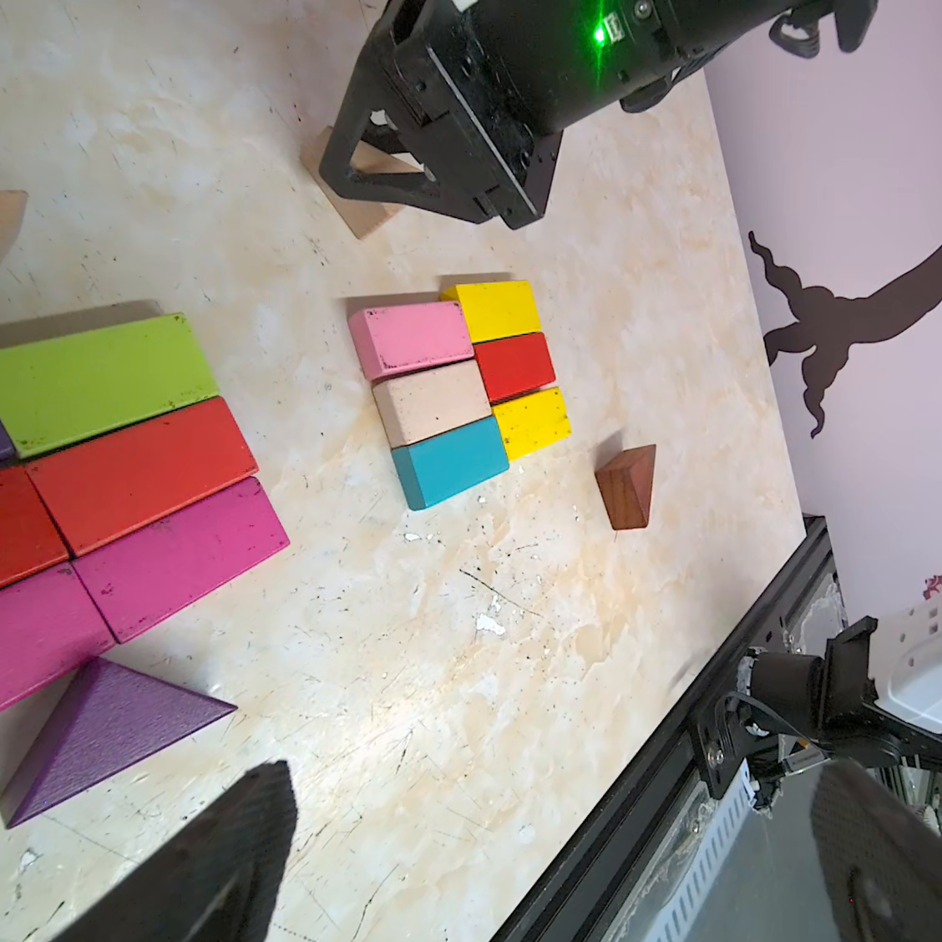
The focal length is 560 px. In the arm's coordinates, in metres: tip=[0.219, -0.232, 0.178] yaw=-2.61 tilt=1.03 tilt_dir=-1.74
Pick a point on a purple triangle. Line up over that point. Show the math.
Purple triangle: at (120, 715)
Spot straight below the gripper: (215, 708)
Gap right in the image ~ -0.035 m
Gap up in the image ~ 0.004 m
Image right, in the arm's axes = (cos(yaw), sin(yaw)) = (cos(-2.61), sin(-2.61)) = (-0.862, -0.507)
Image up, in the arm's axes = (-sin(yaw), cos(yaw)) = (0.507, -0.862)
Move = gap right * image right + gap up * image up = -0.035 * (-0.862, -0.507) + 0.004 * (0.507, -0.862) = (0.032, 0.014) m
Goal = tip + move = (0.219, -0.232) + (0.032, 0.014) = (0.251, -0.218) m
Length of the move = sqrt(0.032**2 + 0.014**2) = 0.035 m
Lined up before moving (within 0.02 m)? 0.035 >= 0.02, so no
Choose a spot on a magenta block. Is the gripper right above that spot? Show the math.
Magenta block: at (193, 551)
Spot straight below the gripper: (215, 708)
Gap right in the image ~ -0.019 m
Gap up in the image ~ 0.051 m
Image right, in the arm's axes = (cos(yaw), sin(yaw)) = (cos(-2.61), sin(-2.61)) = (-0.862, -0.507)
Image up, in the arm's axes = (-sin(yaw), cos(yaw)) = (0.507, -0.862)
Move = gap right * image right + gap up * image up = -0.019 * (-0.862, -0.507) + 0.051 * (0.507, -0.862) = (0.042, -0.034) m
Goal = tip + move = (0.219, -0.232) + (0.042, -0.034) = (0.261, -0.266) m
Length of the move = sqrt(0.042**2 + (-0.034)**2) = 0.054 m
Lined up (within 0.02 m)? 0.054 >= 0.02, so no
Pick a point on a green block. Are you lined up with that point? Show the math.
Green block: at (70, 387)
Spot straight below the gripper: (215, 708)
Gap right in the image ~ -0.059 m
Gap up in the image ~ 0.094 m
Image right, in the arm's axes = (cos(yaw), sin(yaw)) = (cos(-2.61), sin(-2.61)) = (-0.862, -0.507)
Image up, in the arm's axes = (-sin(yaw), cos(yaw)) = (0.507, -0.862)
Move = gap right * image right + gap up * image up = -0.059 * (-0.862, -0.507) + 0.094 * (0.507, -0.862) = (0.099, -0.051) m
Goal = tip + move = (0.219, -0.232) + (0.099, -0.051) = (0.318, -0.283) m
Length of the move = sqrt(0.099**2 + (-0.051)**2) = 0.111 m
Lined up (within 0.02 m)? 0.111 >= 0.02, so no
